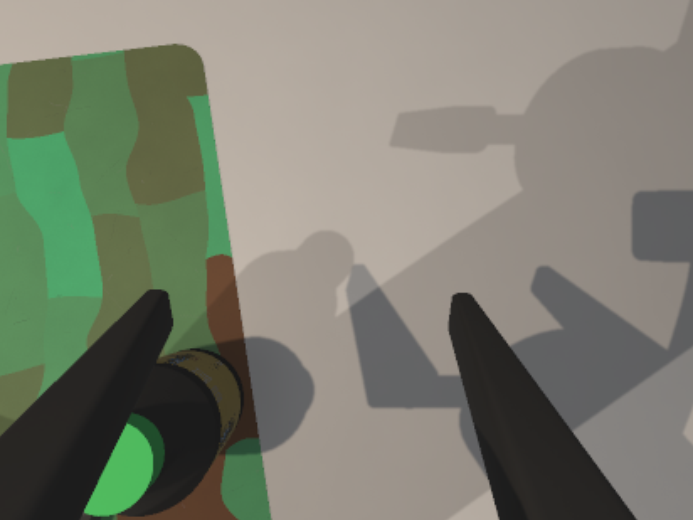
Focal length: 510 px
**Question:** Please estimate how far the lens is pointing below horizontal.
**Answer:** Approx. 84°.

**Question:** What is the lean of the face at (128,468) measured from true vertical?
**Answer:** Approx. 90°.

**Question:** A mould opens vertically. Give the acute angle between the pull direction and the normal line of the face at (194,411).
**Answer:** Approx. 56°.

